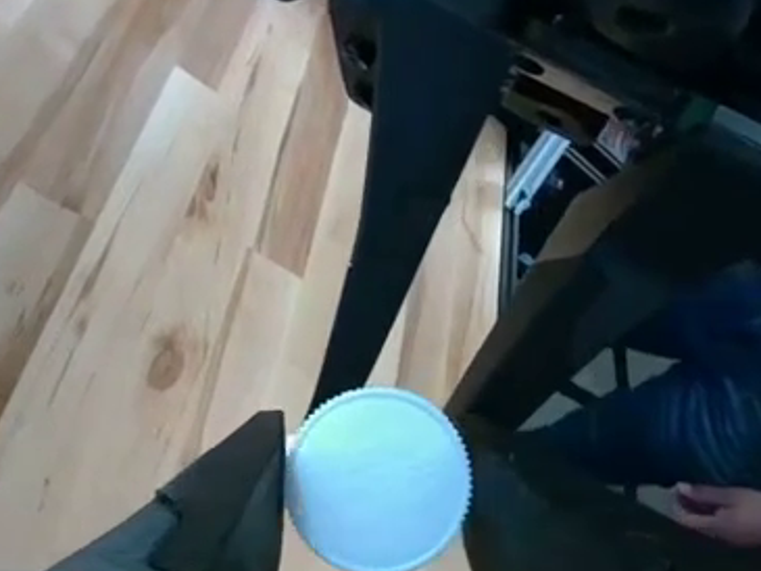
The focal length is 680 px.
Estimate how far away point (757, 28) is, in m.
0.11
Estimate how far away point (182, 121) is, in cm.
43.3
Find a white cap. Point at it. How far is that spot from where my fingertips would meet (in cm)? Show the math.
Where the fingertips would meet: at (381, 446), depth: about 11.0 cm
White cap: at (378, 455), depth: about 9.1 cm
Ahead = object depth - fingertip depth = 9.1 - 11.0 = -1.9 cm
Right of the fingertips: about -0.2 cm
Down from the fingertips: about -0.2 cm
Total distance = sqrt(ahead^2 + right^2 + down^2) = sqrt((-1.9)^2 + (-0.2)^2 + (-0.2)^2) = 1.9 cm
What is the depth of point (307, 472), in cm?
9.1
